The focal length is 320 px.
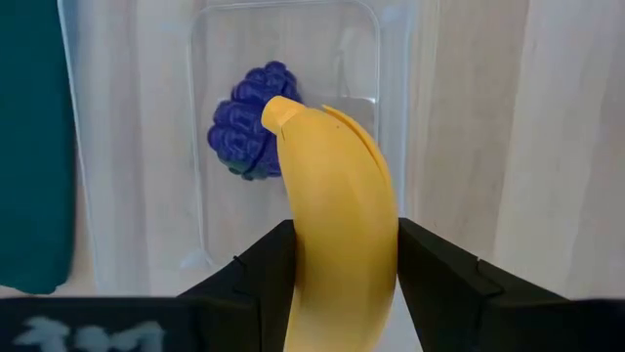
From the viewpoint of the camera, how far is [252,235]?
215 mm

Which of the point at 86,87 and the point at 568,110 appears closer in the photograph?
the point at 568,110

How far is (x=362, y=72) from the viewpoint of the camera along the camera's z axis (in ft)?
0.619

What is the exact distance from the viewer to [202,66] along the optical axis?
0.199 meters

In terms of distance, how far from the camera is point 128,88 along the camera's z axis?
0.679ft

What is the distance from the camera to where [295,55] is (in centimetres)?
19.1

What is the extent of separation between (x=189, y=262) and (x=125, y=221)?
0.055 meters

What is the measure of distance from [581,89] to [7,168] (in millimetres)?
366

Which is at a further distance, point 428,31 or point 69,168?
point 69,168

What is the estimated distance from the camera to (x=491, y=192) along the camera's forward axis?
0.192 m

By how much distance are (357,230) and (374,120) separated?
0.397 ft

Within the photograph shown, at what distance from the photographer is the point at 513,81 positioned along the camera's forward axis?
18.0 cm

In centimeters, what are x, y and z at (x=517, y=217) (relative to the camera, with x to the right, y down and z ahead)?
(12.5, 2.5, 19.3)

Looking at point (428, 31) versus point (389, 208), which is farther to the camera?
point (428, 31)

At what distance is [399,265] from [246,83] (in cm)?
11.4

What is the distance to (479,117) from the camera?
0.610ft

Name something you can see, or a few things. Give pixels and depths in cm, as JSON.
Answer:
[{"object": "yellow banana", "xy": [336, 225], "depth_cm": 8.5}]

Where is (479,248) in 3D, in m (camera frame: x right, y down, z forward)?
(0.105, 0.045, 0.199)
